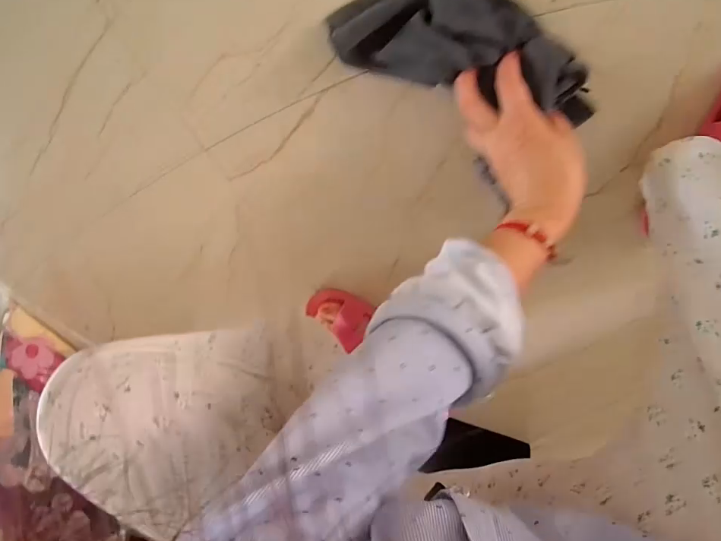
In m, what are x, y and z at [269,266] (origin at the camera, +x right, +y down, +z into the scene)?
(-0.117, -0.007, 0.599)

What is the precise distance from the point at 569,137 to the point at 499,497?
311 millimetres

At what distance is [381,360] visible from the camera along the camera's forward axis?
27.6 centimetres

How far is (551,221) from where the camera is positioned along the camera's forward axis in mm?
318

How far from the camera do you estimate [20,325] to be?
2.435 feet

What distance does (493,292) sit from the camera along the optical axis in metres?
0.292

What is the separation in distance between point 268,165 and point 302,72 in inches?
4.76

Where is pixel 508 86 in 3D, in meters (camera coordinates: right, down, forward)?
(0.109, -0.144, 0.330)

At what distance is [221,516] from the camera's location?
0.665 ft

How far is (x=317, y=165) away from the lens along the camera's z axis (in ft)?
1.590

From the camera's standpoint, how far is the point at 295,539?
19.8 centimetres

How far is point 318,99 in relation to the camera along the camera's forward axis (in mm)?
423

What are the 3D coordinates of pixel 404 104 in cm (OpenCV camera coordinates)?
(3.7, -15.1, 40.7)

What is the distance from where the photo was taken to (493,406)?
2.699 feet

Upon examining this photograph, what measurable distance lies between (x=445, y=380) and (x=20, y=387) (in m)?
0.805
